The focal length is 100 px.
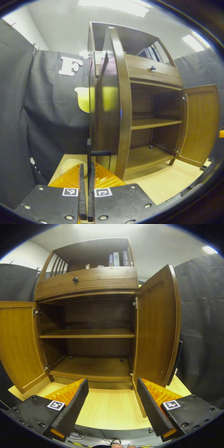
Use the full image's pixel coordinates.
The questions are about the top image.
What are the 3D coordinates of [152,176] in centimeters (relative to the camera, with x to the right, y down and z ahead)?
(28.0, 42.8, 45.0)

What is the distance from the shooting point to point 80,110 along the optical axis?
85.1cm

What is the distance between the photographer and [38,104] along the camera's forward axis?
2.185 ft

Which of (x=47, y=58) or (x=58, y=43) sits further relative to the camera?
(x=58, y=43)

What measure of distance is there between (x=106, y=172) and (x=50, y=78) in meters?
0.978

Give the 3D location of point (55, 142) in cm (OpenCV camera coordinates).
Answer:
(-47.4, 30.8, 71.0)

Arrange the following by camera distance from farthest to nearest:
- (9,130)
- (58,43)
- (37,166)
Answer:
(58,43), (37,166), (9,130)

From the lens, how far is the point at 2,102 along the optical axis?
0.337 metres

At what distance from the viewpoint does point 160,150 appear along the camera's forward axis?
28.06 inches

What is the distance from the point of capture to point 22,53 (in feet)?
1.631

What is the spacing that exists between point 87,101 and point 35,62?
761 mm

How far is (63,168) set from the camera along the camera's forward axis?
1.515 ft

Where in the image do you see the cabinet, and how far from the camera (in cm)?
(154, 103), 88.1 cm

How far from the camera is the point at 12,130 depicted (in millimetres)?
409

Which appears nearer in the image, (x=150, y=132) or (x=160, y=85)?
(x=160, y=85)

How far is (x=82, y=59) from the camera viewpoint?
1.089 m

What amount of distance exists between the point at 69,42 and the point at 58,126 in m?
2.504

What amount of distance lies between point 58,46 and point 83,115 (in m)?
2.513
